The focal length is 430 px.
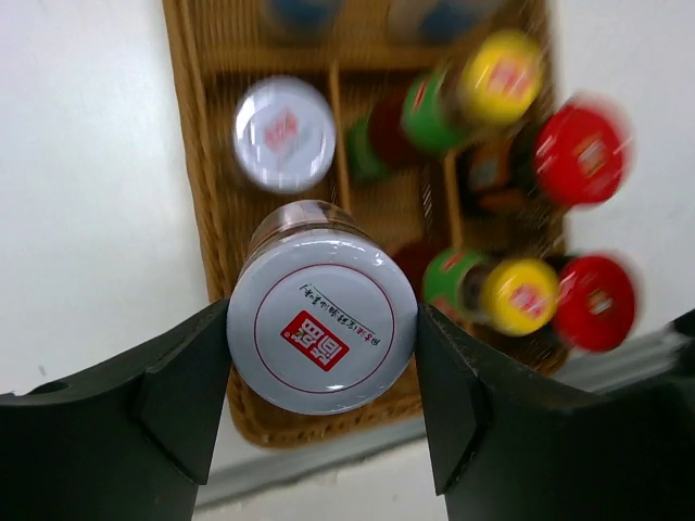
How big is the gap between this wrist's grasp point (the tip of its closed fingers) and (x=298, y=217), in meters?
0.035

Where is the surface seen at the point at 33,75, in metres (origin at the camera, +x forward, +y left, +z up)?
(0.300, 0.218, 0.135)

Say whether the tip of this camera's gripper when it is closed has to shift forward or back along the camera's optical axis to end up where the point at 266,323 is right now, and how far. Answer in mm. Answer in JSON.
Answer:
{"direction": "back", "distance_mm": 19}

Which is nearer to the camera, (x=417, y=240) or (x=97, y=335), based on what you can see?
(x=97, y=335)

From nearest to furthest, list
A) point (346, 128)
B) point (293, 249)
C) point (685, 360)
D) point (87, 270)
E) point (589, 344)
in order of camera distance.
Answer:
point (293, 249), point (685, 360), point (589, 344), point (87, 270), point (346, 128)

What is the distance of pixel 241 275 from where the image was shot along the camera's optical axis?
0.130m

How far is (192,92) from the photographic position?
276 millimetres

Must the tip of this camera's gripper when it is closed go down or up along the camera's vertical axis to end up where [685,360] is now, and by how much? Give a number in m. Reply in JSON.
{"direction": "down", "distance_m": 0.030}

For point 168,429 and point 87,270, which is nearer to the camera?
point 168,429

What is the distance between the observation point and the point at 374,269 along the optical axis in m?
0.130

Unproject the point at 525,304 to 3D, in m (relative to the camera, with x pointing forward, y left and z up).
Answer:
(0.193, -0.084, -0.018)

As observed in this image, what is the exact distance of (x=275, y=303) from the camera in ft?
0.424

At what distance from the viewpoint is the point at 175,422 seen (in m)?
0.097

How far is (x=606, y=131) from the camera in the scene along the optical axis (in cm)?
26.4

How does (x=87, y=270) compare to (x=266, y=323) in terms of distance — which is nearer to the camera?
(x=266, y=323)

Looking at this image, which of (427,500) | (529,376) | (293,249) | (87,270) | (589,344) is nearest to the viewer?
(529,376)

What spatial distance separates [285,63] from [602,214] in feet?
1.190

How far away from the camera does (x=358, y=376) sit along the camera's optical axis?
0.139 metres

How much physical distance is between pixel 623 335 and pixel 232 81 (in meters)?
0.320

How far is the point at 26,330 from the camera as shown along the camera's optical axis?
1.017 ft

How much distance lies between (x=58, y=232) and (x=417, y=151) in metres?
0.264

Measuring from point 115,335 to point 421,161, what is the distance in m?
0.261

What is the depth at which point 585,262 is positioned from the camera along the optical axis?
27.0 centimetres

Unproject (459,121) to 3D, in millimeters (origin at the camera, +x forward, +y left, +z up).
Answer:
(203, -58, 69)

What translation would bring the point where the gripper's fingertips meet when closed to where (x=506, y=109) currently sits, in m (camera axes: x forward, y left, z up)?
(0.036, -0.078, 0.085)

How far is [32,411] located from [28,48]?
0.349 m

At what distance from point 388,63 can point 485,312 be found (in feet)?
0.675
